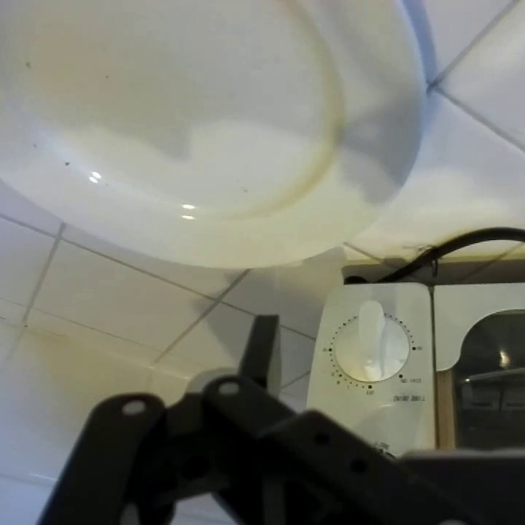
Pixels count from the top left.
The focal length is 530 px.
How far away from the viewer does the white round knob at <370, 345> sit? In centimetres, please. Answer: 27.2
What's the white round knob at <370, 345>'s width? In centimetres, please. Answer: 3.7
